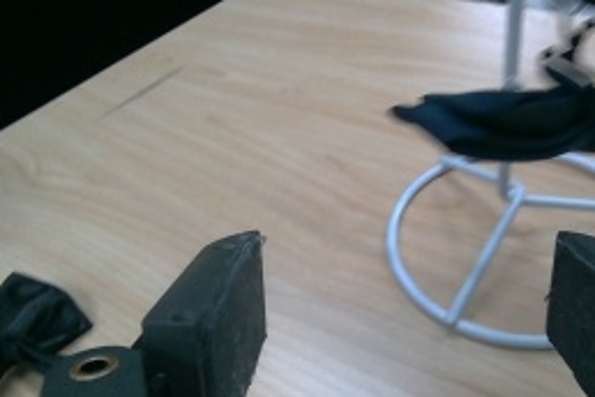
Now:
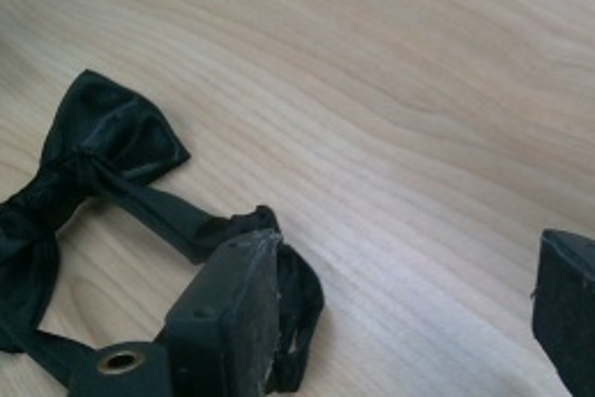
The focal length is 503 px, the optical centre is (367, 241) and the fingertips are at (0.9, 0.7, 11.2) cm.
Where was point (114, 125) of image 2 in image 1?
[32, 311]
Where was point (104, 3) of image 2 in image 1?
[32, 207]
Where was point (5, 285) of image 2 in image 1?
out of view
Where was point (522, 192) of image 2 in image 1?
[321, 327]
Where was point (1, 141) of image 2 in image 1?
out of view
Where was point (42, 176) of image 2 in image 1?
out of view
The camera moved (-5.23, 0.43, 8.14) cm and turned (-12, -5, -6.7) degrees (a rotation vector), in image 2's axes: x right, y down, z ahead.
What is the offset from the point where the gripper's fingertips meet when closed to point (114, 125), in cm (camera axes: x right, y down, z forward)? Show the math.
Same point in image 1: (32, 311)
Lens distortion: small
With the camera's turn undone = (32, 311) rotated by (12, 5, 6.7) degrees = (92, 169)
Parallax in y = 169 - 125 = 44 px
Pixels from centre = 169 - 241 = -72 px
Depth = (focal length * move down - pixels from centre * move ahead) / parallax = (503 * 0.43 - (-72) * 8.14) / 44 = (216.29 - (-586.08)) / 44 = 802.37 / 44 = 18.2 cm
Right of the camera = (x - centre x) * depth / focal length = (114 - 367) * 18.2 / 503 = -9.2 cm
Down from the camera = (y - centre y) * depth / focal length = (125 - 241) * 18.2 / 503 = -4.2 cm
Offset = (right, down, depth) - fingertips = (-9.2, -4.2, 18.2) - (0.9, 0.7, 11.2) = (-10.1, -4.9, 7.0) cm
Would closing now pinch that exact spot? no
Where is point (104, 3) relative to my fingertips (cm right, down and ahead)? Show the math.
Same point in image 1: (32, 207)
Lens distortion: small
With the camera's turn undone = (32, 207) rotated by (12, 5, 6.7) degrees = (91, 66)
Parallax in y = 66 - 3 = 63 px
Pixels from centre = 66 - 241 = -175 px
Depth = (focal length * move down - pixels from centre * move ahead) / parallax = (503 * 0.43 - (-175) * 8.14) / 63 = (216.29 - (-1424.5)) / 63 = 1640.79 / 63 = 26.0 cm
Right of the camera = (x - centre x) * depth / focal length = (104 - 367) * 26.0 / 503 = -13.6 cm
Down from the camera = (y - centre y) * depth / focal length = (3 - 241) * 26.0 / 503 = -12.3 cm
Offset = (right, down, depth) - fingertips = (-13.6, -12.3, 26.0) - (0.9, 0.7, 11.2) = (-14.5, -13.0, 14.8) cm
Would closing now pinch that exact spot? no
